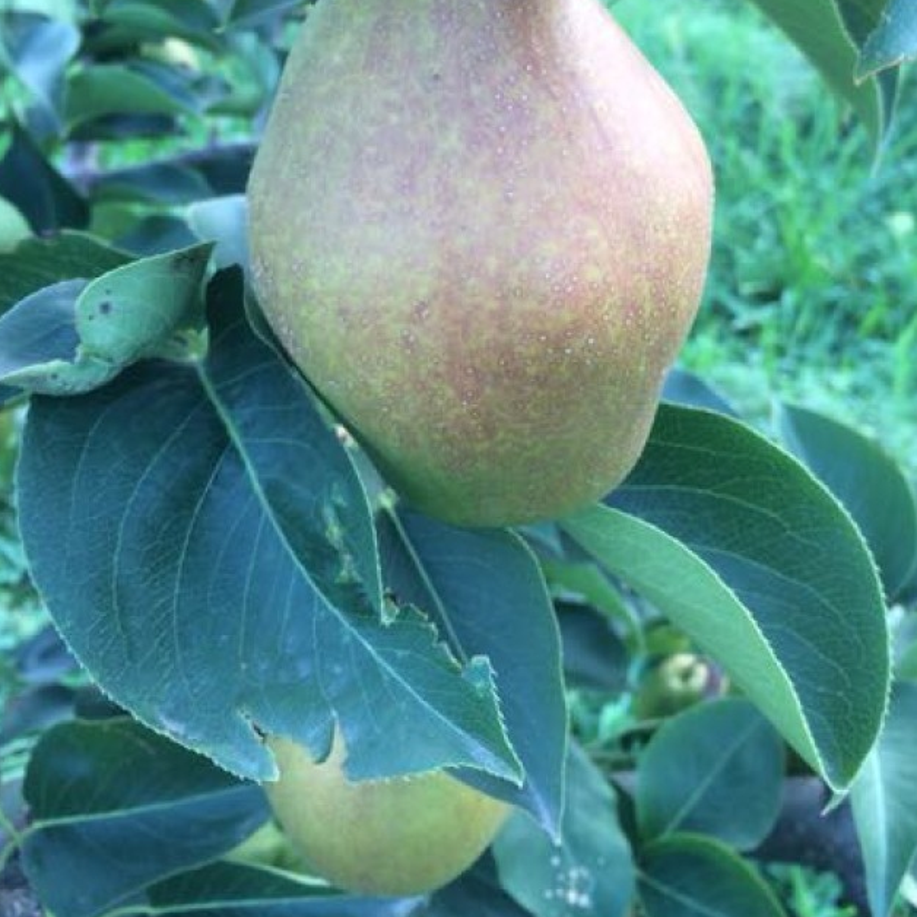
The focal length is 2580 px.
Query: I need the width of the green leaf located at (238, 568). Roughly is fine.
Result: 5cm
Query: How far does the pear located at (481, 224) lie from the point of view of this shot? Roughly is fine.
Result: 38cm
Query: Along the viewing direction, how far away is the green leaf located at (238, 568)? Roughly is fine.
Result: 43cm
